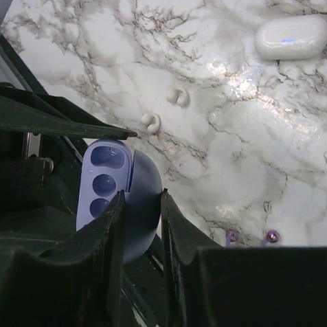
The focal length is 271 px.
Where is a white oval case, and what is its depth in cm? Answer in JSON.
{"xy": [291, 34], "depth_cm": 25.6}
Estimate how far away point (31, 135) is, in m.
0.200
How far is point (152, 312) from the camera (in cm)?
34.2
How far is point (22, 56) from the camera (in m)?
0.521
